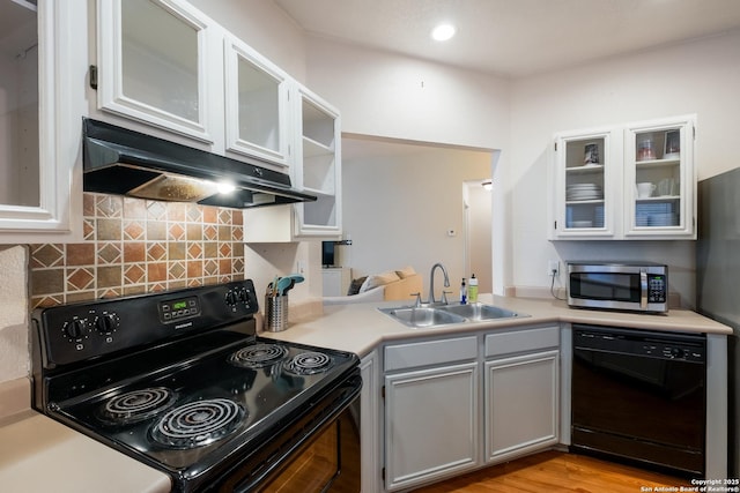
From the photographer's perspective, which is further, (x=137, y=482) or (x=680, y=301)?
(x=680, y=301)

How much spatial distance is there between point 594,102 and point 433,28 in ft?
4.61

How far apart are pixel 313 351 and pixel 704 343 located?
2.03 m

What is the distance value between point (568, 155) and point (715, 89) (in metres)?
0.99

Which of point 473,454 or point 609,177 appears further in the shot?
point 609,177

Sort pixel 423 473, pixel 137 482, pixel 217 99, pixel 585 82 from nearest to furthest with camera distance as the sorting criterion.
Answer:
pixel 137 482, pixel 217 99, pixel 423 473, pixel 585 82

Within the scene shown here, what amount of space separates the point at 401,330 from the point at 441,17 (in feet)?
6.12

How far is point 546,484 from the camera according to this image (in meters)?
1.81

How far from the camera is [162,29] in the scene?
3.42 ft

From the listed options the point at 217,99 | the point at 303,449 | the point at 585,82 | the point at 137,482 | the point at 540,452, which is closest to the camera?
the point at 137,482

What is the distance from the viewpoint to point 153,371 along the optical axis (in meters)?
1.11

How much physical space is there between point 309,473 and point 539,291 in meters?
2.27

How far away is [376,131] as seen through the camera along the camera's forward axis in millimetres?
2312

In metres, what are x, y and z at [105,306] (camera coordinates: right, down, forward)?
(-0.81, 0.18, 1.00)

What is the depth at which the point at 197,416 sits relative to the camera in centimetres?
86

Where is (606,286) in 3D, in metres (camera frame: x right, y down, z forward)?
(1.52, 0.26, 2.11)

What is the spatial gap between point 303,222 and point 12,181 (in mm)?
991

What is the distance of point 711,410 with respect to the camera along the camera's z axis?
172 centimetres

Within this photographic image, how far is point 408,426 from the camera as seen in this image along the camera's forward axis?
1.68 meters

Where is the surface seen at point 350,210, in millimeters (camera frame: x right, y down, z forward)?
(-347, -651, 5961)

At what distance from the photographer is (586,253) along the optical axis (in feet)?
8.24

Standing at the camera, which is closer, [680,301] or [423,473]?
[423,473]

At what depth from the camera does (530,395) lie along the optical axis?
1.93 m
